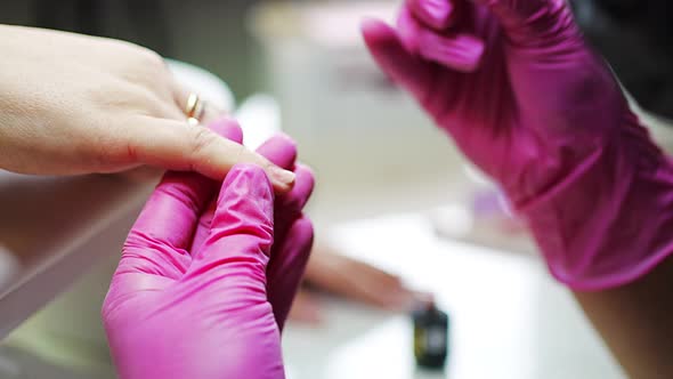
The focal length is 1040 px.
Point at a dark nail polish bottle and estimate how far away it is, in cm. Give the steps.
Location: (430, 336)
Opposite edges: (429, 301), (434, 369)
Span in the image = √((434 − 429)² + (369 − 301)²) = 68 px
True span ≈ 5.5 cm
Depth = focal length × true span ÷ span in the image = 1040 × 5.5 ÷ 68 = 84.1 cm
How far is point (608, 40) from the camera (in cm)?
96.8
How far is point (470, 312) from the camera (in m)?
0.930
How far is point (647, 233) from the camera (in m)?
0.758
